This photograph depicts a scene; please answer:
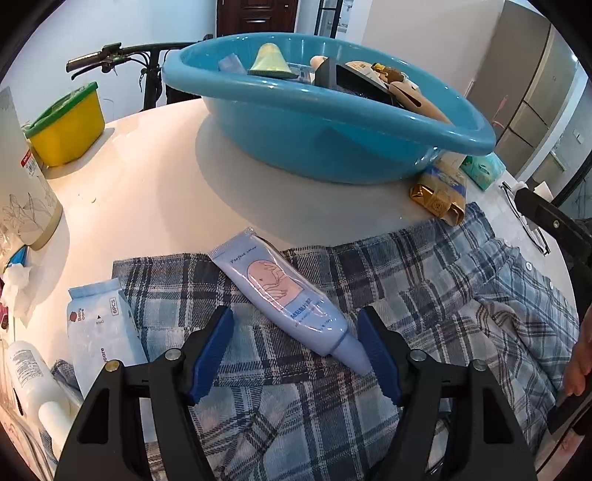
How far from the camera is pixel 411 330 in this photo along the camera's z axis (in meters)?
0.129

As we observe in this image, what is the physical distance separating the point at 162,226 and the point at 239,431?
0.148 metres

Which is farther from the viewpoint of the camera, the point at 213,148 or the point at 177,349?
the point at 213,148

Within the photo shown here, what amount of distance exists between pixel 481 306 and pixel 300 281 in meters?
0.160

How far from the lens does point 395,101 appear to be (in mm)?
143

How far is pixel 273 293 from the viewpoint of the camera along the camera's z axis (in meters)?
0.120

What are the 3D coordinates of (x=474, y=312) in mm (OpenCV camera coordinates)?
(147, 52, 140)

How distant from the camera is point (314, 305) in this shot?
0.117 meters

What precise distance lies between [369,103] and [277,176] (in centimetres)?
11.7

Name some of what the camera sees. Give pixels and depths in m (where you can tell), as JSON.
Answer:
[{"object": "yellow tub", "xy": [67, 126]}, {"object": "blue basin", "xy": [333, 122]}, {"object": "plaid shirt", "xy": [407, 281], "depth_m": 0.147}, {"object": "pale blue tube", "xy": [281, 292], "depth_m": 0.120}]

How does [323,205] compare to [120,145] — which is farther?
[120,145]

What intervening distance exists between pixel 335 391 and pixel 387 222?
0.438 ft

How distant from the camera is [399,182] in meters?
0.205

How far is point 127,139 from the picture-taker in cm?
20.9

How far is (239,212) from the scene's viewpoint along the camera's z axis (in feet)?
0.541

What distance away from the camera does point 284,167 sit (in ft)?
0.595

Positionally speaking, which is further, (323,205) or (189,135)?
(189,135)

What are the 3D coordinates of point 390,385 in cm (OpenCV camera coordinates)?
(3.4, 4.8, 6.6)
